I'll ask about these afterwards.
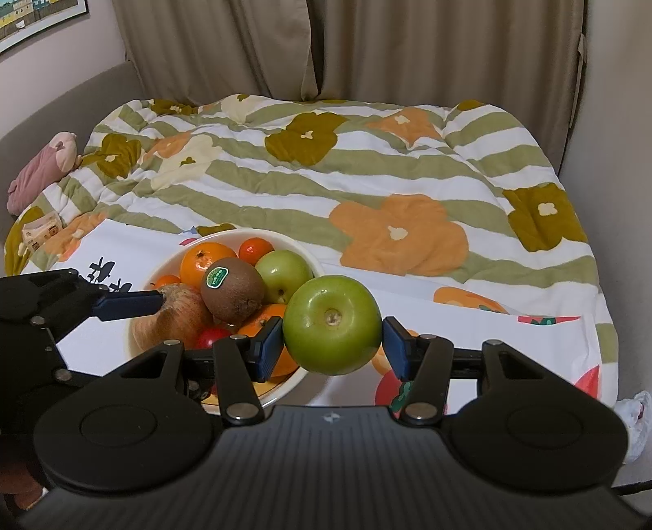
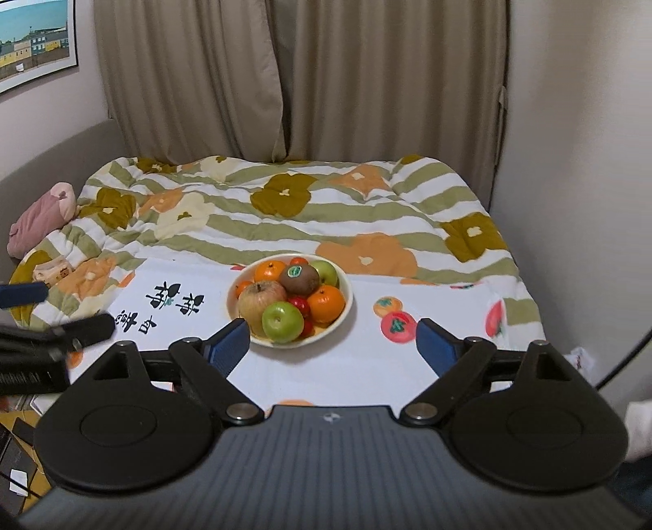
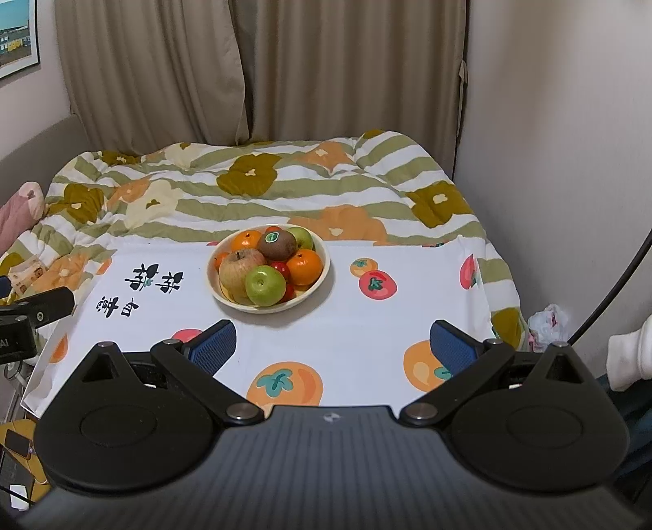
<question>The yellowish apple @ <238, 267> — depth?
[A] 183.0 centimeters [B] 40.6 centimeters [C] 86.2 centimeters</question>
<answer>[B] 40.6 centimeters</answer>
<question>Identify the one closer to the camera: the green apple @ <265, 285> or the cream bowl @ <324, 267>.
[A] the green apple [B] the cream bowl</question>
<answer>[A] the green apple</answer>
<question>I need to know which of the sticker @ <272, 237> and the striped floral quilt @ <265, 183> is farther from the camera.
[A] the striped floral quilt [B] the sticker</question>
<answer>[A] the striped floral quilt</answer>
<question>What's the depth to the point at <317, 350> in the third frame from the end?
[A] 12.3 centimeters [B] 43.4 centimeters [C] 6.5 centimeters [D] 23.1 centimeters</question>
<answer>[A] 12.3 centimeters</answer>
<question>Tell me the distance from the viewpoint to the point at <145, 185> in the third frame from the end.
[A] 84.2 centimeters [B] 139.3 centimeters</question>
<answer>[A] 84.2 centimeters</answer>
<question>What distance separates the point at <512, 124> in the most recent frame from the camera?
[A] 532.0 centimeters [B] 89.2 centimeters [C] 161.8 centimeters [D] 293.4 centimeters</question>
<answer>[B] 89.2 centimeters</answer>
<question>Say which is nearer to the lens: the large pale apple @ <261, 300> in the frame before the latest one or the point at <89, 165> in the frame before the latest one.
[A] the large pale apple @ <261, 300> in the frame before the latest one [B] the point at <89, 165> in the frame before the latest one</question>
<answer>[A] the large pale apple @ <261, 300> in the frame before the latest one</answer>
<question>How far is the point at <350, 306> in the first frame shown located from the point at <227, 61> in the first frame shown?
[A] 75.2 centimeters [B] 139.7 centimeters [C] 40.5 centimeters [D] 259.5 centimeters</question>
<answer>[B] 139.7 centimeters</answer>
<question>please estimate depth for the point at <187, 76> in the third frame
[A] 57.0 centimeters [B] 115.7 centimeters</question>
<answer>[B] 115.7 centimeters</answer>
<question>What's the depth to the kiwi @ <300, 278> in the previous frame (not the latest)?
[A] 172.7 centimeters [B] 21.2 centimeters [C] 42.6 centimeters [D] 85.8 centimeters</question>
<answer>[C] 42.6 centimeters</answer>
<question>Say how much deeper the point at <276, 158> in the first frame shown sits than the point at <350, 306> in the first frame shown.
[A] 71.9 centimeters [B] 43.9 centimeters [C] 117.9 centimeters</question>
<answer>[A] 71.9 centimeters</answer>
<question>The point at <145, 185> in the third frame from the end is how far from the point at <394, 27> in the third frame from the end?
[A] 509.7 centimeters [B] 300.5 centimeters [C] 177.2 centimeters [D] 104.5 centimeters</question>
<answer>[D] 104.5 centimeters</answer>
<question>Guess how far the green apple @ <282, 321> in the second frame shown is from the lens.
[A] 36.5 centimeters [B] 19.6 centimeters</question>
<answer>[A] 36.5 centimeters</answer>
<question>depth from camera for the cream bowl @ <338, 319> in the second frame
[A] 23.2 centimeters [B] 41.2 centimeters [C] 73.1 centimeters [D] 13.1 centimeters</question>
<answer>[B] 41.2 centimeters</answer>
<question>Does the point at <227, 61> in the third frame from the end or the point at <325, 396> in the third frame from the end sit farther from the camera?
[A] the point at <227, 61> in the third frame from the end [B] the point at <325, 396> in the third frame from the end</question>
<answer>[A] the point at <227, 61> in the third frame from the end</answer>
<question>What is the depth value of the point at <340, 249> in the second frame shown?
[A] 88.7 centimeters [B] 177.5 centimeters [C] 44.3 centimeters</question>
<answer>[A] 88.7 centimeters</answer>
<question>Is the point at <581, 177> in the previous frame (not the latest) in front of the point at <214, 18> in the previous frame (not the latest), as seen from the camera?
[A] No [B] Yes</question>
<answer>[B] Yes</answer>
